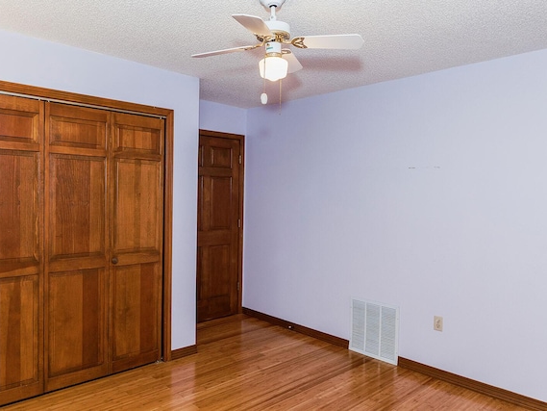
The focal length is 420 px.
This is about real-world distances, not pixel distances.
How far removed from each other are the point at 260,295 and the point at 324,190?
1.53 meters

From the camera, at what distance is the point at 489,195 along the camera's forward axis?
311cm

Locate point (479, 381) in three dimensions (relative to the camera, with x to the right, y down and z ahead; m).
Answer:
(1.53, 1.31, 3.14)

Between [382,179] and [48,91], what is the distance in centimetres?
273

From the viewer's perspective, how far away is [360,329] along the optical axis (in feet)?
12.7

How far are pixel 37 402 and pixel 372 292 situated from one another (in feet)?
9.01

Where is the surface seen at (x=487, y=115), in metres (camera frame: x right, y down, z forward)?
(1.59, -0.67, 3.13)

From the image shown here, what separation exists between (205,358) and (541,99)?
3.28 metres

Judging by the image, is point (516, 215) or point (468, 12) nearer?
point (468, 12)

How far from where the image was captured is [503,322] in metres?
3.04

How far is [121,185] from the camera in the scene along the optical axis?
3251 mm

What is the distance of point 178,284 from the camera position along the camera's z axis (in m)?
3.64

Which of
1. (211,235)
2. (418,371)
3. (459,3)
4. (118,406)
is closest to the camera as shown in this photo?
(459,3)

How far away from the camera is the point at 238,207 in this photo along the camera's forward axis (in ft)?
16.4

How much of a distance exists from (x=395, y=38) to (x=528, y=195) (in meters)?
1.43

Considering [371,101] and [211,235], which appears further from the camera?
[211,235]

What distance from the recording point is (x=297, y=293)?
4.45 metres

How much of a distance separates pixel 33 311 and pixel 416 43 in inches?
124

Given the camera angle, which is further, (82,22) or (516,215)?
(516,215)

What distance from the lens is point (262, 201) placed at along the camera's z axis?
4.83m

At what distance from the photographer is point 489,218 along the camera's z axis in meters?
3.11

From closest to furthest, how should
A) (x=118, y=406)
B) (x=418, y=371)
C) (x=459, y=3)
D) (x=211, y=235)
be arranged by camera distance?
(x=459, y=3)
(x=118, y=406)
(x=418, y=371)
(x=211, y=235)

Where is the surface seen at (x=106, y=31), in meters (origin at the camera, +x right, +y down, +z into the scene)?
(-1.05, -1.09, 2.61)
